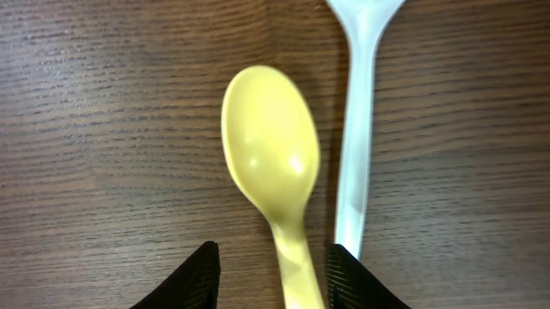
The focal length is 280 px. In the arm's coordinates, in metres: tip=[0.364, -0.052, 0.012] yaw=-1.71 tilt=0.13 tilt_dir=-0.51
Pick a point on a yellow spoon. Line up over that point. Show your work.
Yellow spoon: at (268, 127)
Going straight down, the gripper lands at: (270, 227)
Offset right in the picture: about -0.002 m
Offset up in the picture: about 0.040 m
Picture right, in the arm's axes = (cos(yaw), sin(yaw)) = (cos(-1.71), sin(-1.71)) = (-0.139, -0.990)
Picture up, in the arm's axes = (-sin(yaw), cos(yaw)) = (0.990, -0.139)
Move = offset right * picture right + offset up * picture up = -0.002 * (-0.139, -0.990) + 0.040 * (0.990, -0.139) = (0.040, -0.004) m
Goal = tip + move = (0.364, -0.052) + (0.040, -0.004) = (0.404, -0.056) m
Distance to move = sqrt(0.040^2 + (-0.004)^2) = 0.040 m
Lined up to begin with (within 0.02 m)? 0.040 >= 0.02, so no
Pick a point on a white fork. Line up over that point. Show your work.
White fork: at (363, 15)
Going straight down, the gripper lands at: (270, 227)
Offset right in the picture: about 0.031 m
Offset up in the picture: about 0.077 m
Picture right, in the arm's axes = (cos(yaw), sin(yaw)) = (cos(-1.71), sin(-1.71)) = (-0.139, -0.990)
Picture up, in the arm's axes = (-sin(yaw), cos(yaw)) = (0.990, -0.139)
Move = offset right * picture right + offset up * picture up = 0.031 * (-0.139, -0.990) + 0.077 * (0.990, -0.139) = (0.072, -0.041) m
Goal = tip + move = (0.364, -0.052) + (0.072, -0.041) = (0.436, -0.093) m
Distance to move = sqrt(0.072^2 + (-0.041)^2) = 0.083 m
Lined up to begin with (within 0.02 m)? 0.083 >= 0.02, so no
